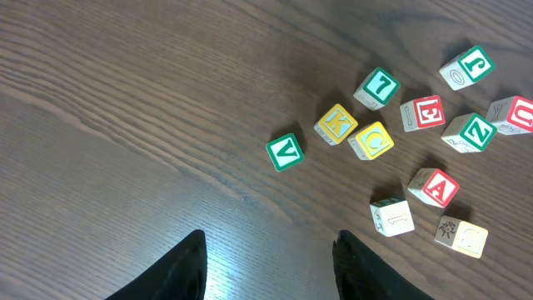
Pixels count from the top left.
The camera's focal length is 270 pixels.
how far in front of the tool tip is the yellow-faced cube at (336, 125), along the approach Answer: about 18.4 cm
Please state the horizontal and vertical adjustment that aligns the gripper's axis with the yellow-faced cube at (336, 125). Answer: 6.8 cm to the right, 2.5 cm down
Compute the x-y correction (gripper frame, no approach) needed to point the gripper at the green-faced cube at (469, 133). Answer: 20.4 cm to the right, 3.2 cm down
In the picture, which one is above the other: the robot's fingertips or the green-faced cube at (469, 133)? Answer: the green-faced cube at (469, 133)
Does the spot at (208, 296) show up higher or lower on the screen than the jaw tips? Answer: lower
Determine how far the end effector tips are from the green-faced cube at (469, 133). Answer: about 27.4 cm
